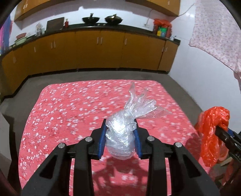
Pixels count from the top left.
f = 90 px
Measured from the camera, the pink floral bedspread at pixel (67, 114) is 0.233 metres away.
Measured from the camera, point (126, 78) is 1.438 metres away.
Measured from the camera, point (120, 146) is 0.083 metres away.
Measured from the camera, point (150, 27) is 1.577 metres away.
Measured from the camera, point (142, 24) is 1.515 metres away.
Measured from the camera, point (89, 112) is 0.253 metres away.
